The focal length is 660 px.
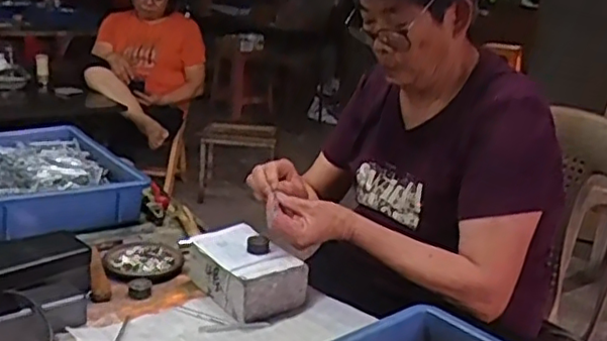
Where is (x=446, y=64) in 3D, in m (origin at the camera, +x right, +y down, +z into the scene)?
(0.201, -0.149, 0.925)

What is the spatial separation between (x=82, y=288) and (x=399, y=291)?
455 millimetres

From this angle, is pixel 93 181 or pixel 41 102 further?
pixel 41 102

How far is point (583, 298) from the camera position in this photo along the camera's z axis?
184.8 centimetres

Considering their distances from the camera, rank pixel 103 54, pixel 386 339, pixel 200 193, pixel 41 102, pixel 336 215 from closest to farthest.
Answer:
pixel 386 339
pixel 336 215
pixel 41 102
pixel 103 54
pixel 200 193

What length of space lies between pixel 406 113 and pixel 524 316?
38.0 cm

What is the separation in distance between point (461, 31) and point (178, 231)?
0.519 metres

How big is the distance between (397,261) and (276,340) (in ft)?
0.662

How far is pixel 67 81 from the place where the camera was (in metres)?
2.090

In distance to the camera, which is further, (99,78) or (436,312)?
(99,78)

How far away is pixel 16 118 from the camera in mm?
2078

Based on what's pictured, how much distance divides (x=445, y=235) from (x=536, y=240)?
4.90 inches

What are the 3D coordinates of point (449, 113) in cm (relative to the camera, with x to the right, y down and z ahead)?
(19.5, -7.6, 88.0)

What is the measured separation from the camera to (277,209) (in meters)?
0.842

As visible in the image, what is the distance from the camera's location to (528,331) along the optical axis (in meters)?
1.069

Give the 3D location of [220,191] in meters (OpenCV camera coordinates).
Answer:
(-0.337, 0.084, 2.663)

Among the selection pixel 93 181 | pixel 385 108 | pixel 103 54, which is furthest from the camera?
pixel 103 54

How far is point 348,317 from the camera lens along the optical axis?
31.65 inches

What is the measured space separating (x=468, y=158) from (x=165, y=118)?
159.0cm

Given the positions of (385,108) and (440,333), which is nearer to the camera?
(440,333)

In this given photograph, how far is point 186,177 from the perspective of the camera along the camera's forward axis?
263.3cm

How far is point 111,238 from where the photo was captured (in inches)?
39.06

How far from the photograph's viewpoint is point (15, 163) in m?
1.166
